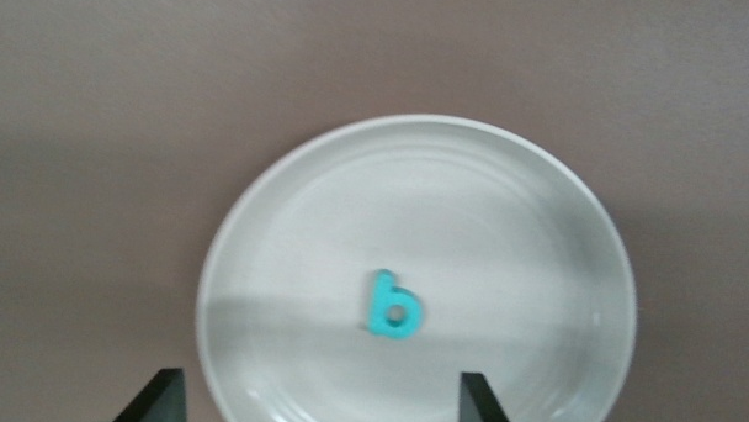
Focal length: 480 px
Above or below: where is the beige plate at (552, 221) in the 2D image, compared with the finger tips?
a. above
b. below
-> a. above
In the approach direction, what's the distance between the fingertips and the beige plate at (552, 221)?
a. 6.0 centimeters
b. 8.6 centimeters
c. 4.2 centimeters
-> a. 6.0 centimeters
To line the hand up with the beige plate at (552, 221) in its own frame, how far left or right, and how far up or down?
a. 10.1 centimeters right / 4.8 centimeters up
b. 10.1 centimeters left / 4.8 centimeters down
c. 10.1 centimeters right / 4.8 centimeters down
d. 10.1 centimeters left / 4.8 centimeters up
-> a. 10.1 centimeters right / 4.8 centimeters up
